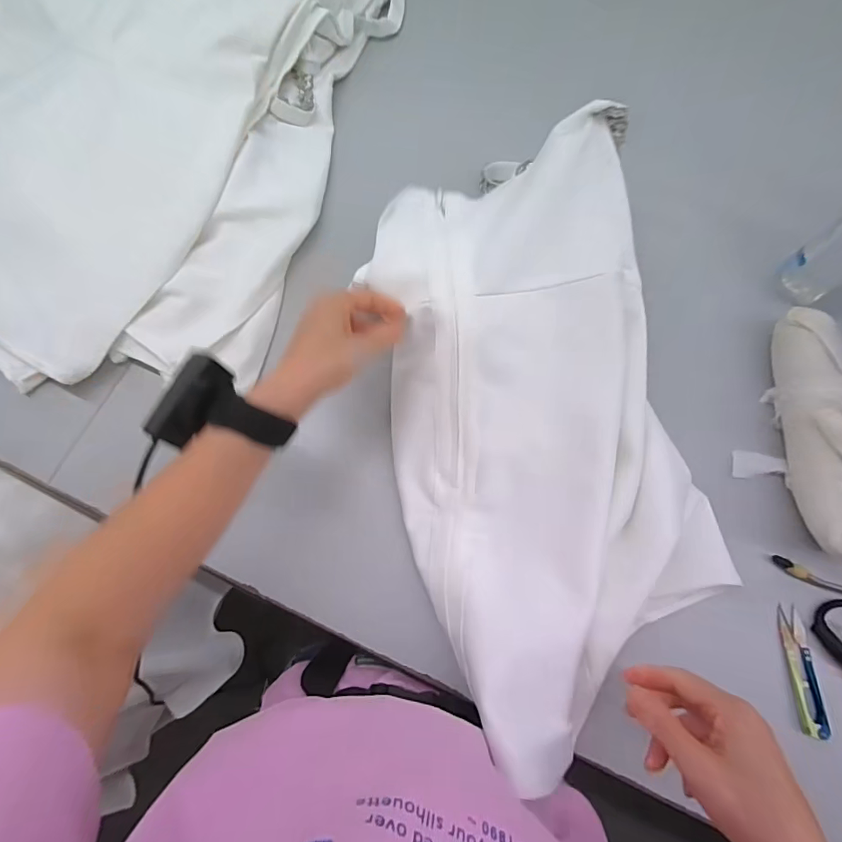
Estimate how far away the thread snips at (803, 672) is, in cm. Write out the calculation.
Opposite edges: (781, 604), (815, 738)
Actual size ~ 12.4 cm
Size in pixels = sqrt((815 - 781)**2 + (738 - 604)**2) = 138 px
Focal length ~ 460 px
Distance from the camera = focal length * actual size / size in pixels = 460 * 12.4 / 138 = 41.3 cm
